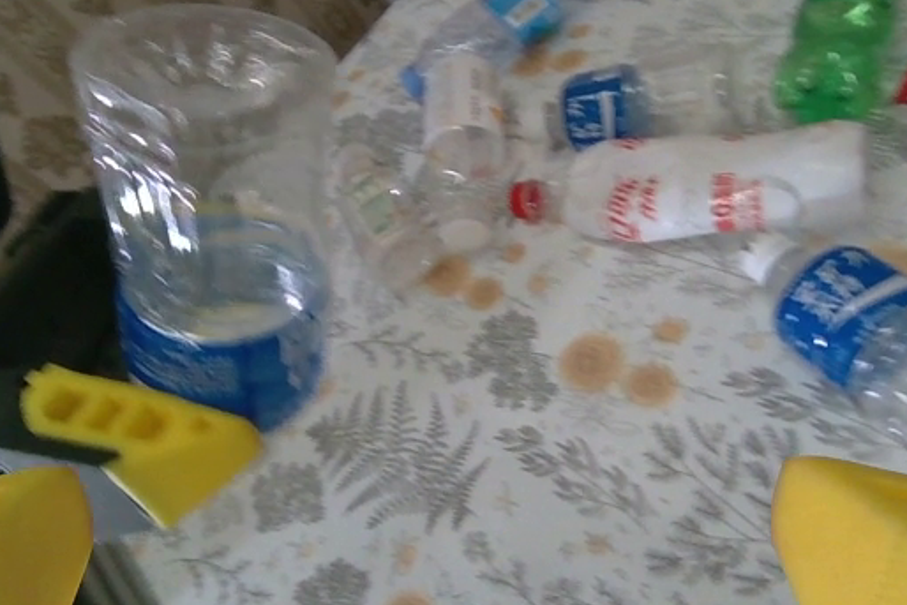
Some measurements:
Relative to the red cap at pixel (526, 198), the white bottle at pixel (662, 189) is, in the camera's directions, 75 millimeters to the right, 2 millimeters up and 81 millimeters back.
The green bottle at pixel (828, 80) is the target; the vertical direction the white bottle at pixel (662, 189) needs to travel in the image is up.
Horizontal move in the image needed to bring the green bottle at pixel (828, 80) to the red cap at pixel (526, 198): left.
